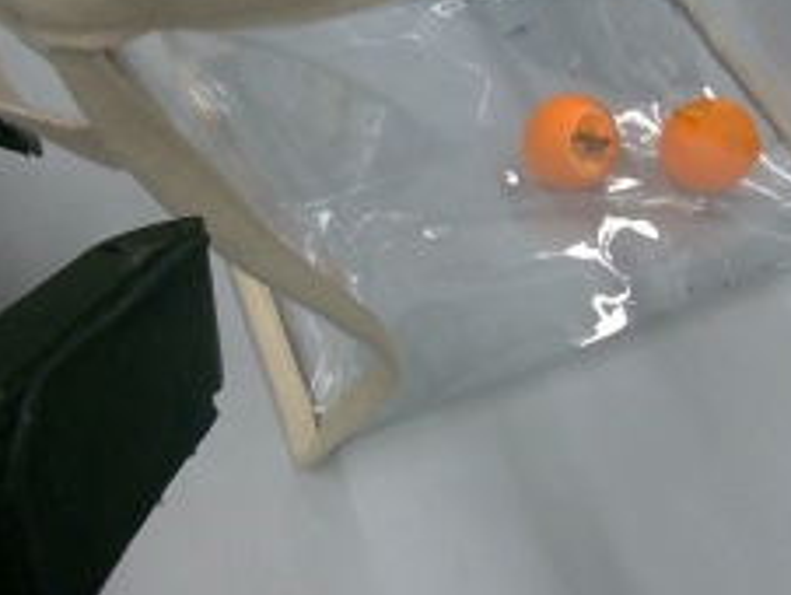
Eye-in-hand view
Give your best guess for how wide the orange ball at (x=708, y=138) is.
4.0 centimetres

